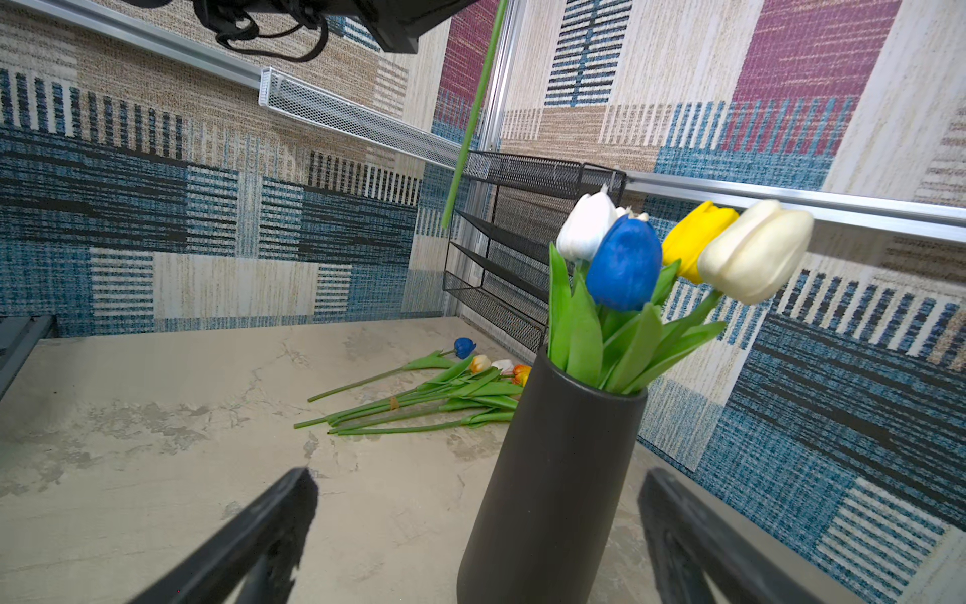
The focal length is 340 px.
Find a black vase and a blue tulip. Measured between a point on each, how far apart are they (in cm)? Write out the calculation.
Black vase: at (545, 519), depth ≈ 21.1 cm
Blue tulip: at (625, 267), depth ≈ 16.0 cm
Gap in the image plane ≈ 14.5 cm
Depth gap = 21.1 - 16.0 = 5.1 cm
Straight-line distance = √(gap in the image plane² + depth gap²) = √(14.5² + 5.1²) = 15.4 cm
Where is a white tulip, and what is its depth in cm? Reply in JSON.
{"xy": [749, 260], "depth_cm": 14.7}
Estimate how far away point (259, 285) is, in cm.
66.3
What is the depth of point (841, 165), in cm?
41.2
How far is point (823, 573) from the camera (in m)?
0.40
